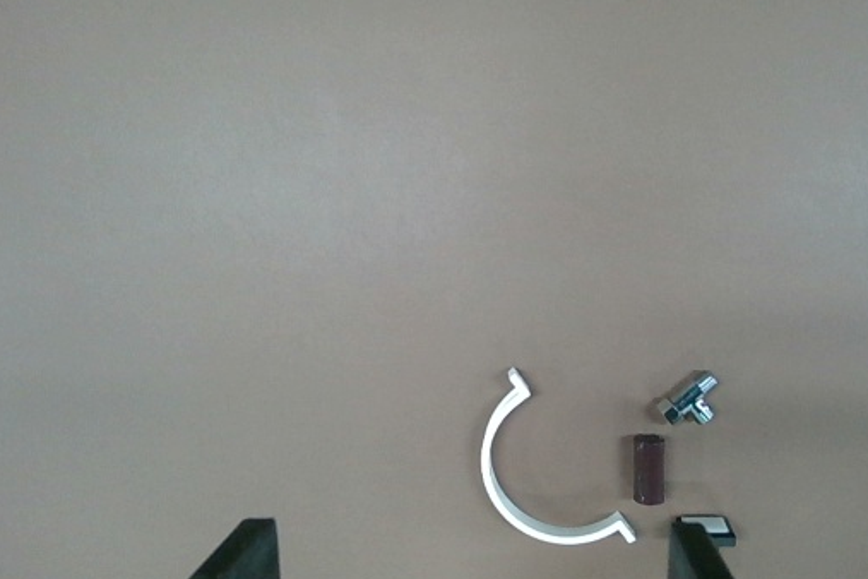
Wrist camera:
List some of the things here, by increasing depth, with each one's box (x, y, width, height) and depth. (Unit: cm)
- shiny metal connector: [656, 372, 63, 53], 62.1 cm
- dark brown cylinder: [633, 433, 31, 72], 62.5 cm
- white curved plastic part: [481, 368, 156, 177], 64.2 cm

